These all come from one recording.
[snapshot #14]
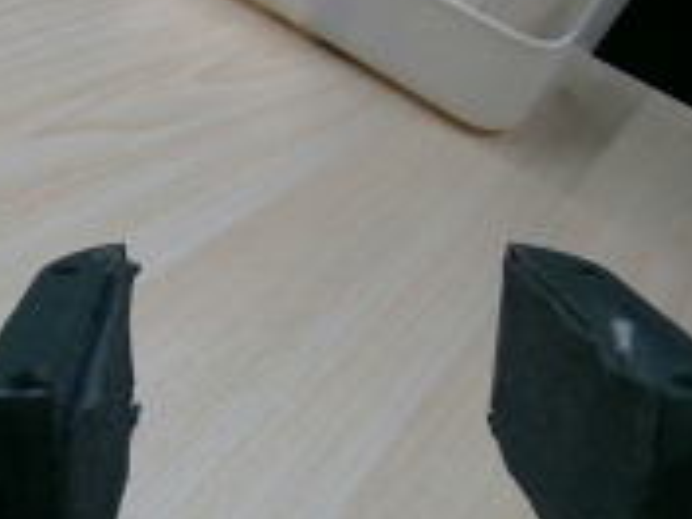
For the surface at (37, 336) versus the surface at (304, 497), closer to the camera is the surface at (37, 336).
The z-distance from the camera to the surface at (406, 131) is 37.7 cm.
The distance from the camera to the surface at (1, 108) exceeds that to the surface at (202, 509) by 9.0 cm.
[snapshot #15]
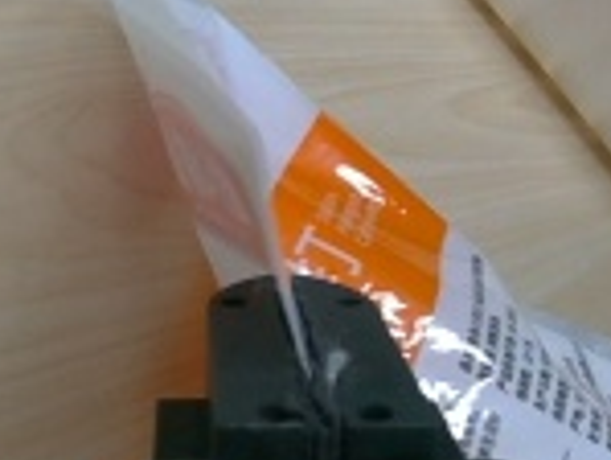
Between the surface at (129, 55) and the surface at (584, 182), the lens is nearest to the surface at (129, 55).
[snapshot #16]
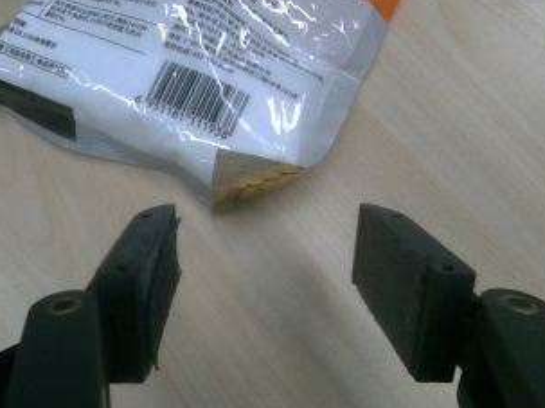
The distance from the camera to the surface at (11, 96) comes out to 13.6 cm.
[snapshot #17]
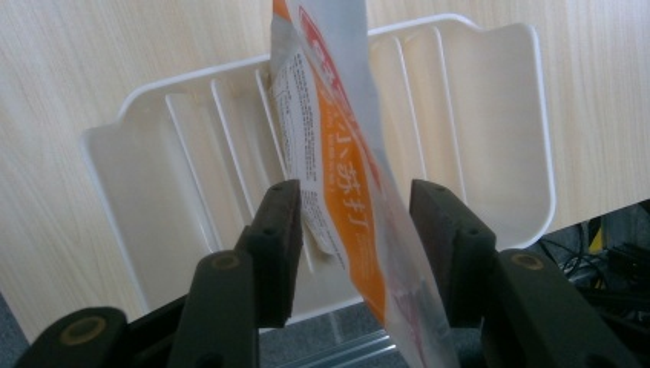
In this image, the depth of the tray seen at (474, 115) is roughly 22.3 cm.
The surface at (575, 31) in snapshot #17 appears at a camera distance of 27.7 cm.
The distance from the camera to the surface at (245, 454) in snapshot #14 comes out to 20.8 cm.
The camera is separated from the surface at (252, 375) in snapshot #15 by 8.9 cm.
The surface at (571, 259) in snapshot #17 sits 104.1 cm from the camera.
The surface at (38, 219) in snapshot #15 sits 14.8 cm from the camera.
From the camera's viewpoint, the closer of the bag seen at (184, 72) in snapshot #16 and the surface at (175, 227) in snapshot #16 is the surface at (175, 227) in snapshot #16.
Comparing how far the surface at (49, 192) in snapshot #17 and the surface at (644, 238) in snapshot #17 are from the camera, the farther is the surface at (644, 238) in snapshot #17.
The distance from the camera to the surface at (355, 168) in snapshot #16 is 15.1 cm.
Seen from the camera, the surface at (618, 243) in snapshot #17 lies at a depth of 105.7 cm.
